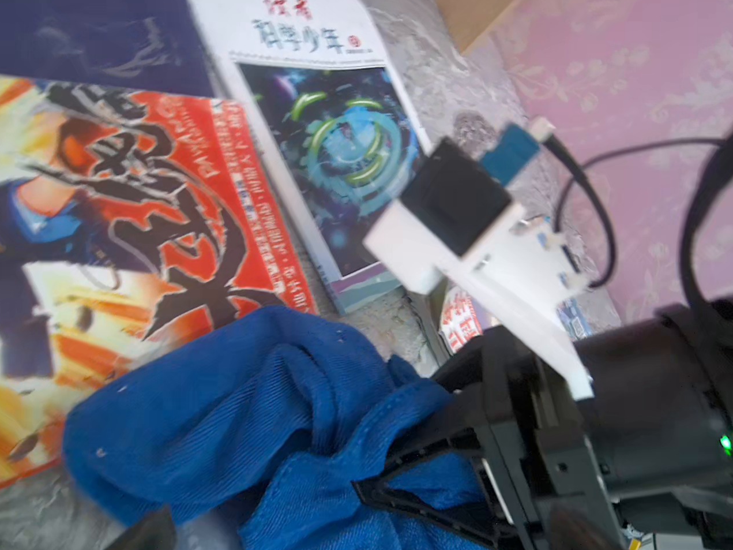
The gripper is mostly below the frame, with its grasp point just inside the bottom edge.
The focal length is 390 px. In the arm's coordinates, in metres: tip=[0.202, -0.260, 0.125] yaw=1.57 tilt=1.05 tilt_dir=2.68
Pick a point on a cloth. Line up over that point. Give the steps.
Cloth: at (279, 400)
Spot straight below the gripper: (212, 513)
Error right in the picture ≈ 0.008 m
Error up in the picture ≈ 0.041 m
Picture right, in the arm's axes = (cos(yaw), sin(yaw)) = (cos(1.57), sin(1.57)) = (0.001, 1.000)
Picture up, in the arm's axes = (-sin(yaw), cos(yaw)) = (-1.000, 0.001)
Move = error right × picture right + error up × picture up = 0.008 × (0.001, 1.000) + 0.041 × (-1.000, 0.001) = (-0.041, 0.008) m
Target = tip + move = (0.202, -0.260) + (-0.041, 0.008) = (0.161, -0.252) m
Distance to move = √((-0.041)² + 0.008²) = 0.042 m
Lined up before moving (within 0.02 m)? 0.042 ≥ 0.02, so no
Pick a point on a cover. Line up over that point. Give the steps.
Cover: at (98, 25)
Spot straight below the gripper: (212, 513)
Error right in the picture ≈ -0.096 m
Error up in the picture ≈ 0.220 m
Picture right, in the arm's axes = (cos(yaw), sin(yaw)) = (cos(1.57), sin(1.57)) = (0.001, 1.000)
Picture up, in the arm's axes = (-sin(yaw), cos(yaw)) = (-1.000, 0.001)
Move = error right × picture right + error up × picture up = -0.096 × (0.001, 1.000) + 0.220 × (-1.000, 0.001) = (-0.220, -0.096) m
Target = tip + move = (0.202, -0.260) + (-0.220, -0.096) = (-0.018, -0.356) m
Distance to move = √((-0.220)² + (-0.096)²) = 0.240 m
Lined up before moving (within 0.02 m)? 0.240 ≥ 0.02, so no
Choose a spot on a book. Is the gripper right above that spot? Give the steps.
Book: at (48, 227)
Spot straight below the gripper: (212, 513)
Error right in the picture ≈ -0.086 m
Error up in the picture ≈ 0.101 m
Picture right, in the arm's axes = (cos(yaw), sin(yaw)) = (cos(1.57), sin(1.57)) = (0.001, 1.000)
Picture up, in the arm's axes = (-sin(yaw), cos(yaw)) = (-1.000, 0.001)
Move = error right × picture right + error up × picture up = -0.086 × (0.001, 1.000) + 0.101 × (-1.000, 0.001) = (-0.101, -0.086) m
Target = tip + move = (0.202, -0.260) + (-0.101, -0.086) = (0.101, -0.346) m
Distance to move = √((-0.101)² + (-0.086)²) = 0.133 m
Lined up (within 0.02 m)? 0.133 ≥ 0.02, so no
